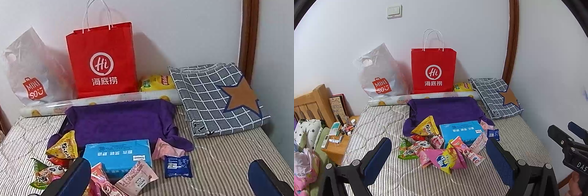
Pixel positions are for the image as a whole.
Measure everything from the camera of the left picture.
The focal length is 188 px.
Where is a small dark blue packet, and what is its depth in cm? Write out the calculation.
Position in the image: (177, 166)
Edges: (163, 166), (191, 166)
Apparent span = 191 − 163 = 28 px
True span ≈ 6.1 cm
Distance from the camera = focal length × true span ÷ apparent span = 188 × 6.1 ÷ 28 = 41.0 cm
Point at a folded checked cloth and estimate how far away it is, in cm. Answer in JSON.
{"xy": [219, 97], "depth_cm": 61.3}
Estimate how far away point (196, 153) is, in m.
0.465
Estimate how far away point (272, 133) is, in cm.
65.0
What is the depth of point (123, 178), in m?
0.345
